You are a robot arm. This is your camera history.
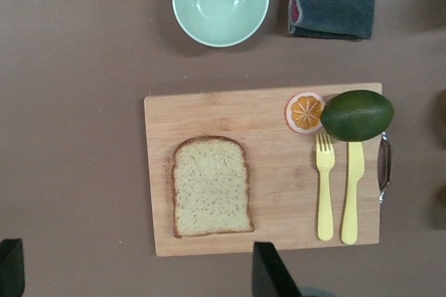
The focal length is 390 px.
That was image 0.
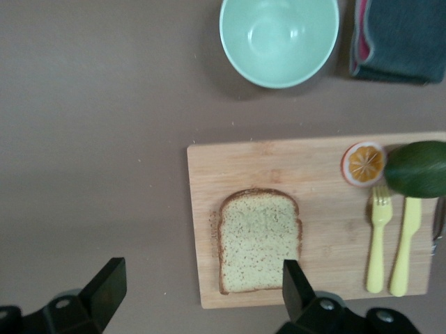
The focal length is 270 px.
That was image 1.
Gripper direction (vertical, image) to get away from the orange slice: down.
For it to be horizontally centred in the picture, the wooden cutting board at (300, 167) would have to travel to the left.
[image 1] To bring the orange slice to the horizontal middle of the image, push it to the left.
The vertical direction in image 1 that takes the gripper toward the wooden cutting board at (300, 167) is up.
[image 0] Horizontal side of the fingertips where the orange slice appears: right
